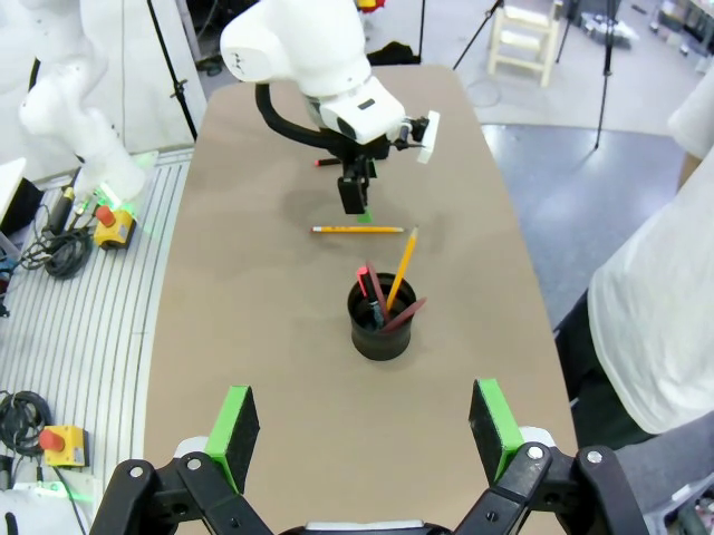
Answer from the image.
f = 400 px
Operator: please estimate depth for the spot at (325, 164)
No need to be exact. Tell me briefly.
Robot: Depth: 732 millimeters.
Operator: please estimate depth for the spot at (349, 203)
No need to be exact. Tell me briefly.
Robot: Depth: 536 millimeters.
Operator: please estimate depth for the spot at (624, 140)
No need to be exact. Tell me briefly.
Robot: Depth: 2106 millimeters.
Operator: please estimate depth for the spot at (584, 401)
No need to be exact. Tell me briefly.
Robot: Depth: 721 millimeters.
